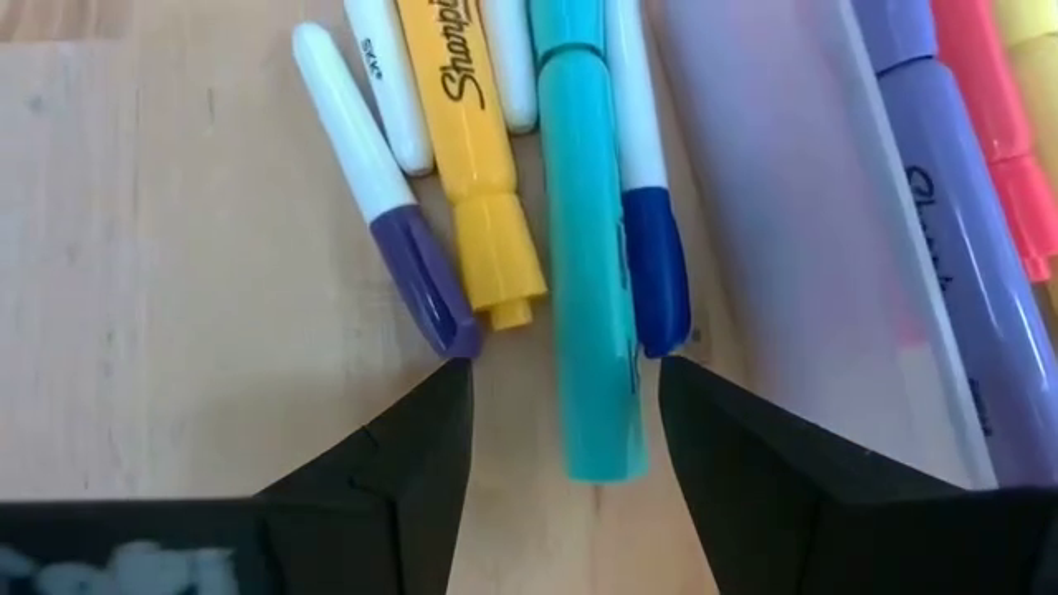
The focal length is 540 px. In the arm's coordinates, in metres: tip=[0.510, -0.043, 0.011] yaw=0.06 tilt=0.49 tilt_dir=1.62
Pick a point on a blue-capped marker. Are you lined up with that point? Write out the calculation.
Blue-capped marker: at (647, 215)
Going straight down, the gripper lands at: (578, 384)
Gap right in the image ≈ 0.016 m
Gap up in the image ≈ 0.036 m
Image right, in the arm's axes = (cos(yaw), sin(yaw)) = (cos(0.06), sin(0.06)) = (0.998, 0.060)
Image up, in the arm's axes = (-sin(yaw), cos(yaw)) = (-0.060, 0.998)
Move = gap right * image right + gap up * image up = 0.016 * (0.998, 0.060) + 0.036 * (-0.060, 0.998) = (0.014, 0.037) m
Goal = tip + move = (0.510, -0.043) + (0.014, 0.037) = (0.524, -0.006) m
Length of the move = sqrt(0.014^2 + 0.037^2) = 0.040 m
Lined up (within 0.02 m)? 0.040 >= 0.02, so no
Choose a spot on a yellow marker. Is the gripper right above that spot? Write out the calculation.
Yellow marker: at (471, 157)
Going straight down, the gripper lands at: (578, 384)
Gap right in the image ≈ -0.022 m
Gap up in the image ≈ 0.048 m
Image right, in the arm's axes = (cos(yaw), sin(yaw)) = (cos(0.06), sin(0.06)) = (0.998, 0.060)
Image up, in the arm's axes = (-sin(yaw), cos(yaw)) = (-0.060, 0.998)
Move = gap right * image right + gap up * image up = -0.022 * (0.998, 0.060) + 0.048 * (-0.060, 0.998) = (-0.025, 0.047) m
Goal = tip + move = (0.510, -0.043) + (-0.025, 0.047) = (0.485, 0.004) m
Length of the move = sqrt((-0.025)^2 + 0.047^2) = 0.053 m
Lined up (within 0.02 m)? 0.053 >= 0.02, so no
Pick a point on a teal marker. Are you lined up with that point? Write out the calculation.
Teal marker: at (587, 248)
Going straight down, the gripper lands at: (578, 384)
Gap right in the image ≈ 0.003 m
Gap up in the image ≈ 0.028 m
Image right, in the arm's axes = (cos(yaw), sin(yaw)) = (cos(0.06), sin(0.06)) = (0.998, 0.060)
Image up, in the arm's axes = (-sin(yaw), cos(yaw)) = (-0.060, 0.998)
Move = gap right * image right + gap up * image up = 0.003 * (0.998, 0.060) + 0.028 * (-0.060, 0.998) = (0.001, 0.028) m
Goal = tip + move = (0.510, -0.043) + (0.001, 0.028) = (0.511, -0.015) m
Length of the move = sqrt(0.001^2 + 0.028^2) = 0.028 m
Lined up (within 0.02 m)? 0.028 >= 0.02, so no
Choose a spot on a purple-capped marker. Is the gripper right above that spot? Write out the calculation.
Purple-capped marker: at (390, 209)
Going straight down, the gripper lands at: (578, 384)
Gap right in the image ≈ -0.040 m
Gap up in the image ≈ 0.037 m
Image right, in the arm's axes = (cos(yaw), sin(yaw)) = (cos(0.06), sin(0.06)) = (0.998, 0.060)
Image up, in the arm's axes = (-sin(yaw), cos(yaw)) = (-0.060, 0.998)
Move = gap right * image right + gap up * image up = -0.040 * (0.998, 0.060) + 0.037 * (-0.060, 0.998) = (-0.042, 0.035) m
Goal = tip + move = (0.510, -0.043) + (-0.042, 0.035) = (0.468, -0.008) m
Length of the move = sqrt((-0.042)^2 + 0.035^2) = 0.055 m
Lined up (within 0.02 m)? 0.055 >= 0.02, so no
